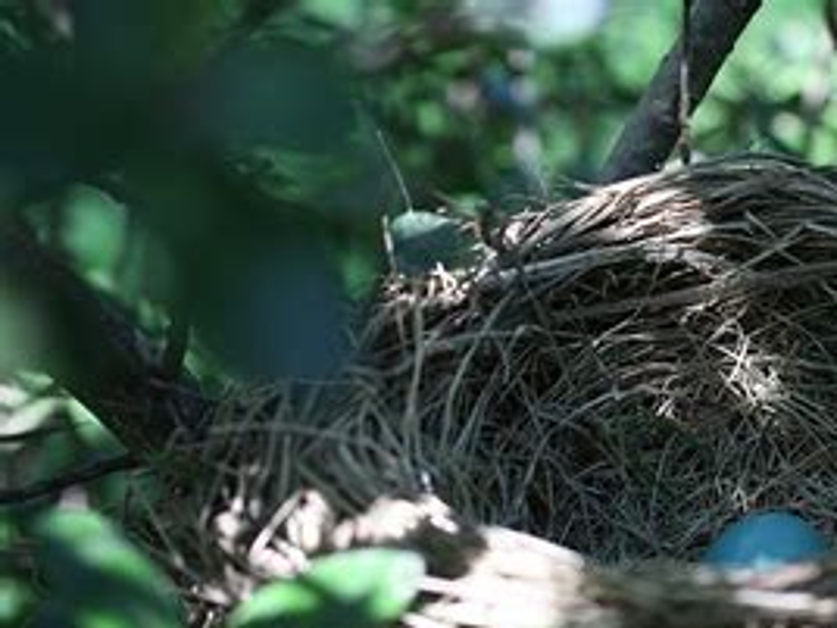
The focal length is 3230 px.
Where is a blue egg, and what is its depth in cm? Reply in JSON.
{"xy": [766, 542], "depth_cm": 46.2}
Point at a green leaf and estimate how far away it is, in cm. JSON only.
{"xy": [323, 604], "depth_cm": 37.7}
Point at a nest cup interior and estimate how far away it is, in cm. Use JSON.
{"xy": [741, 367], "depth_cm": 51.3}
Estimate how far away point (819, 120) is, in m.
0.635
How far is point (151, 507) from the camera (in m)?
0.426
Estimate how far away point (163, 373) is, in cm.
42.8
